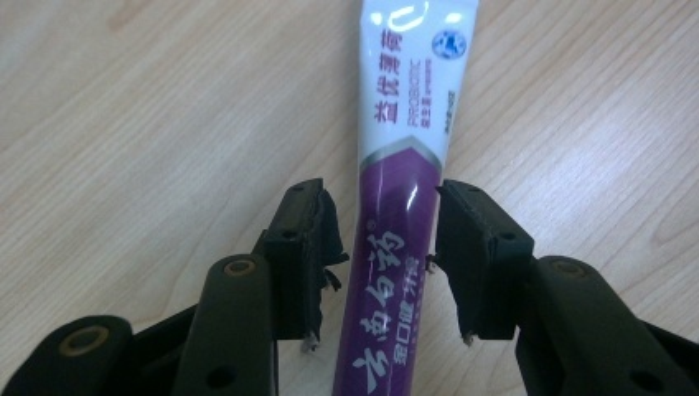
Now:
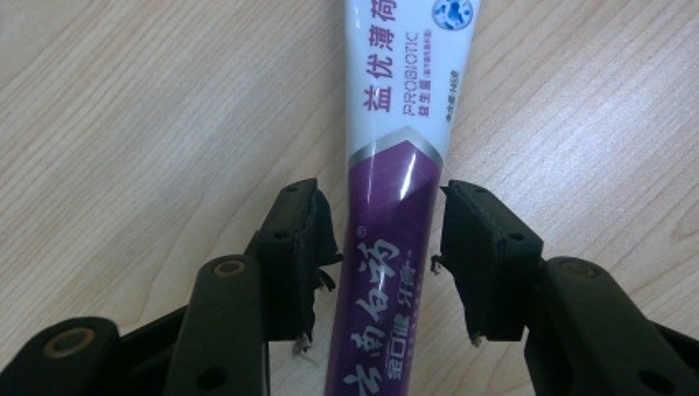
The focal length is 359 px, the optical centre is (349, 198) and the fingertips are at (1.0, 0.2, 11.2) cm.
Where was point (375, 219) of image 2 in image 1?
[383, 214]
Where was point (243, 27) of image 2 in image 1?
[271, 56]
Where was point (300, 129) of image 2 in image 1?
[318, 141]
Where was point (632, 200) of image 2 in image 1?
[613, 207]
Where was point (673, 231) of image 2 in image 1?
[653, 236]
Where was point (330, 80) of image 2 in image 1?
[345, 100]
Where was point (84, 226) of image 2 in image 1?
[119, 226]
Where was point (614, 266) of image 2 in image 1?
[601, 268]
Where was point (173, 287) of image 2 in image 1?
[195, 284]
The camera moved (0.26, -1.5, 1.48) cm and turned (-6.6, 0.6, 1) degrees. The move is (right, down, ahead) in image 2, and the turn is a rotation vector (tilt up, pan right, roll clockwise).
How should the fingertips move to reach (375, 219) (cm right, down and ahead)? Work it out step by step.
Match in image 1: (383, 214)
Lens distortion: small
Corrected for the turn = (383, 214) rotated by (6.6, -0.6, -1) degrees = (379, 172)
Shift in y = 172 − 219 = -47 px
Pixels from centre = 172 − 198 = -26 px
Depth = (focal length × move down − pixels from centre × move ahead) / shift = (359 × (-1.5) − (-26) × 1.48) / (-47) = (-538.5 − (-38.48)) / (-47) = -500.02 / (-47) = 10.6 cm
Right of the camera = (x − centre x) × depth / focal length = (375 − 349) × 10.6 / 359 = 0.8 cm
Down from the camera = (y − centre y) × depth / focal length = (219 − 198) × 10.6 / 359 = 0.6 cm
From the fingertips = (right, down, depth) − fingertips = (0.8, 0.6, 10.6) − (1.0, 0.2, 11.2) = (-0.2, 0.4, -0.6) cm
Would closing now pinch that exact spot? yes
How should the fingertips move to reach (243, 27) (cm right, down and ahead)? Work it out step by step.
Match in image 1: (271, 56)
Lens distortion: small
Corrected for the turn = (271, 56) rotated by (6.6, -0.6, -1) degrees = (260, 7)
Shift in y = 7 − 27 = -20 px
Pixels from centre = 7 − 198 = -191 px
Depth = (focal length × move down − pixels from centre × move ahead) / shift = (359 × (-1.5) − (-191) × 1.48) / (-20) = (-538.5 − (-282.68)) / (-20) = -255.82 / (-20) = 12.8 cm
Right of the camera = (x − centre x) × depth / focal length = (243 − 349) × 12.8 / 359 = -3.8 cm
Down from the camera = (y − centre y) × depth / focal length = (27 − 198) × 12.8 / 359 = -6.1 cm
From the fingertips = (right, down, depth) − fingertips = (-3.8, -6.1, 12.8) − (1.0, 0.2, 11.2) = (-4.8, -6.3, 1.6) cm
Would closing now pinch that exact spot? no
